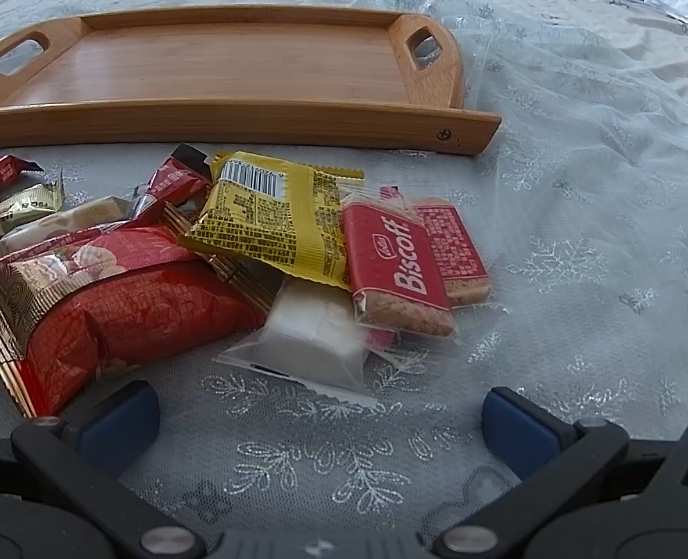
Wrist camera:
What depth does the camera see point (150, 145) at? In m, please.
About 0.269 metres
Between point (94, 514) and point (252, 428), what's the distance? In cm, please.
About 8.4 centimetres
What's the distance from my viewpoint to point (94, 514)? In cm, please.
About 5.9 centimetres
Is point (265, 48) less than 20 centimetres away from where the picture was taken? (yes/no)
No
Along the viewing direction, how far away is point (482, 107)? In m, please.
About 0.313 metres
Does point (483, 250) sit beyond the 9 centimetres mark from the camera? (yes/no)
Yes
